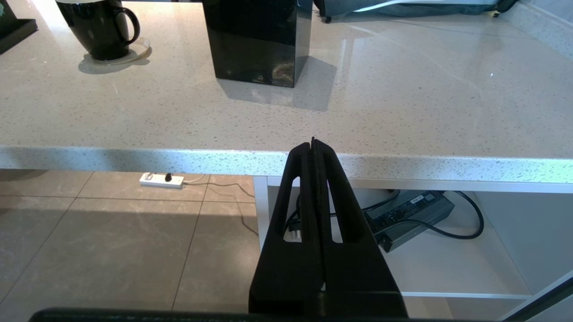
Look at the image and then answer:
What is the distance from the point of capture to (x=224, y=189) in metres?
1.363

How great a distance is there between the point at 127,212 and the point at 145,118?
108.8cm

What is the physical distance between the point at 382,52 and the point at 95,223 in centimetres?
130.9

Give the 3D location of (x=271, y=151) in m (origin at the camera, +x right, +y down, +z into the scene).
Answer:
(-0.016, -0.014, 0.320)

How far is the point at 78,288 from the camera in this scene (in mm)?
1056

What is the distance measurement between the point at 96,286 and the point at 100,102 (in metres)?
0.971

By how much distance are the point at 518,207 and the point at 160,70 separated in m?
0.779

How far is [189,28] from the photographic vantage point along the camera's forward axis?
0.563m

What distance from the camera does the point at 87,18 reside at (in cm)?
43.6

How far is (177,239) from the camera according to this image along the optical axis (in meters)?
1.190

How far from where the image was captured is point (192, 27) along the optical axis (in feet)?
1.861

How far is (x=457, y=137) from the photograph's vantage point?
1.127 ft

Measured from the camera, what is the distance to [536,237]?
60.4 cm

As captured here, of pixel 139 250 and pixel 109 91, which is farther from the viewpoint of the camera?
pixel 139 250

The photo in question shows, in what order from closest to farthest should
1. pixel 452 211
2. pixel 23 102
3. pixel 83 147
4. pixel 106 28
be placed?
pixel 83 147 → pixel 23 102 → pixel 106 28 → pixel 452 211

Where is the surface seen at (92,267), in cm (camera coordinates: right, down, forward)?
(-74.4, 39.7, 110.8)

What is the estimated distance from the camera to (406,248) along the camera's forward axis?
2.245 ft

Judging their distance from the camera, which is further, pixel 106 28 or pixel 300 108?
pixel 106 28

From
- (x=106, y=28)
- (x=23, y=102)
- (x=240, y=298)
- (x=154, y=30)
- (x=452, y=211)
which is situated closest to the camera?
(x=23, y=102)

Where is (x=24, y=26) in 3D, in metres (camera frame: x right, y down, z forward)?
(-0.490, -0.258, 0.540)

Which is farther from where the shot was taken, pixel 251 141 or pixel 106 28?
pixel 106 28

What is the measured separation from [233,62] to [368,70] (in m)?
0.204

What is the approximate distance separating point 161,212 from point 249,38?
1.090m
